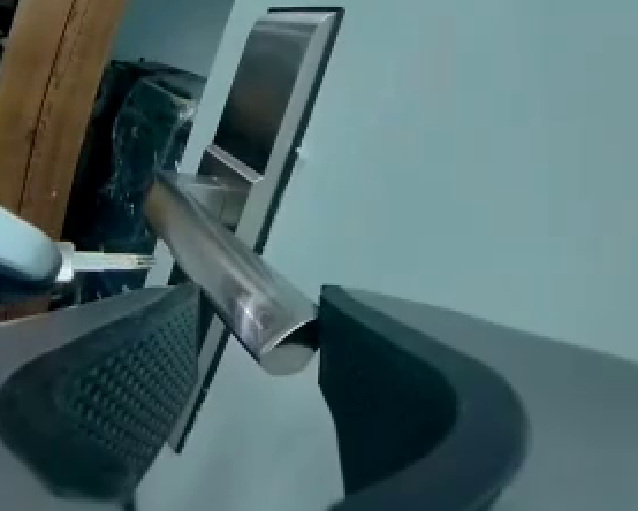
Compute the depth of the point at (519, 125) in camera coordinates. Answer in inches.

about 4.2 in

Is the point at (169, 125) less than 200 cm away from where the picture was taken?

yes

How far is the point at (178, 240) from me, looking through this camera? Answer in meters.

about 0.140 m

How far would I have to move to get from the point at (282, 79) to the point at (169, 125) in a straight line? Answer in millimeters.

about 793 mm

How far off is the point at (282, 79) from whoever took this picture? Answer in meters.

about 0.169 m

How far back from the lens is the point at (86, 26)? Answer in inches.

about 14.1 in

